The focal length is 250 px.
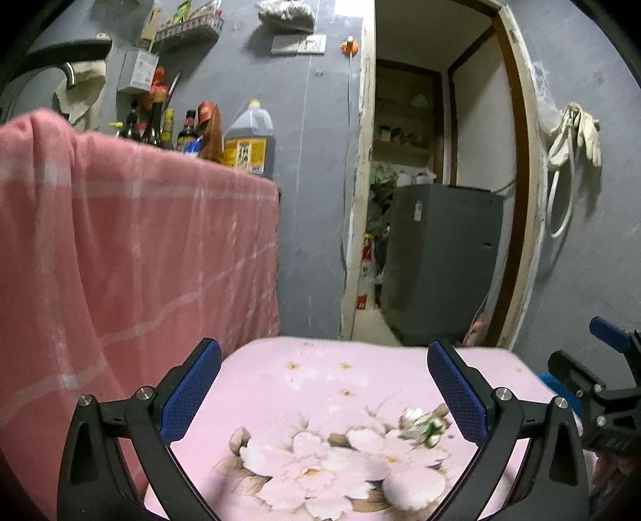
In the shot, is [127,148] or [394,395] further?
[394,395]

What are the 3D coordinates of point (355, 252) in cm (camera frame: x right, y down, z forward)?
(9.7, -5.1, 71.6)

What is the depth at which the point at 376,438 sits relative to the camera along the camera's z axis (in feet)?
0.61

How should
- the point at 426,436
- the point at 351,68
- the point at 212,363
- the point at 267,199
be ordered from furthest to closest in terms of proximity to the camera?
the point at 351,68 > the point at 267,199 > the point at 426,436 > the point at 212,363

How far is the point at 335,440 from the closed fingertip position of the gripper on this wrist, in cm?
13.0

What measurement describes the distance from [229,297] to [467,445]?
1.179ft

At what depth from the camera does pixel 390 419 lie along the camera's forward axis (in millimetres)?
214

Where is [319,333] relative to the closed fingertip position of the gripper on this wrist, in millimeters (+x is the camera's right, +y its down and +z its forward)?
(-7, 169, 648)

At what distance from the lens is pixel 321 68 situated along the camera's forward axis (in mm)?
560

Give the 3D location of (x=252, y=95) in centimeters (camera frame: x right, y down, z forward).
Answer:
(-20.8, -52.5, 58.3)

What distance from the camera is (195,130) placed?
1.819ft

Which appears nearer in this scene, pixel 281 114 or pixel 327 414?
pixel 327 414

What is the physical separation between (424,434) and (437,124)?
2183 mm

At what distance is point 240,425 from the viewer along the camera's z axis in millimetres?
182

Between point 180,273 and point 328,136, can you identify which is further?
point 328,136

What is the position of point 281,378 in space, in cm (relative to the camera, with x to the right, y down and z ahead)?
(-4.6, 12.2, 25.7)

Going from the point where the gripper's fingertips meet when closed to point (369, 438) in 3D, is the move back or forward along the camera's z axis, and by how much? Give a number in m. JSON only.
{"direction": "forward", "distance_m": 0.055}

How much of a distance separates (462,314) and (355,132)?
1058mm

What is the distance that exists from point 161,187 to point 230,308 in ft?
0.78

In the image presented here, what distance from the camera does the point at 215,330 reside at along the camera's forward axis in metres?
0.31

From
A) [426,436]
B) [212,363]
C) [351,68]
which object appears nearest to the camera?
[212,363]

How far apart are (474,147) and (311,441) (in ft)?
5.99

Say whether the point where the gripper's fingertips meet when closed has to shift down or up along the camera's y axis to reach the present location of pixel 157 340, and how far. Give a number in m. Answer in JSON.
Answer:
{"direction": "down", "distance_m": 0.027}

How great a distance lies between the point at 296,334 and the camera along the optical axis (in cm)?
77.7

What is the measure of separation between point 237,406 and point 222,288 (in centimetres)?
16.7

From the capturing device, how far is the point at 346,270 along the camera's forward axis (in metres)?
0.73

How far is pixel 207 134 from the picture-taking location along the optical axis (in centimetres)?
47.9
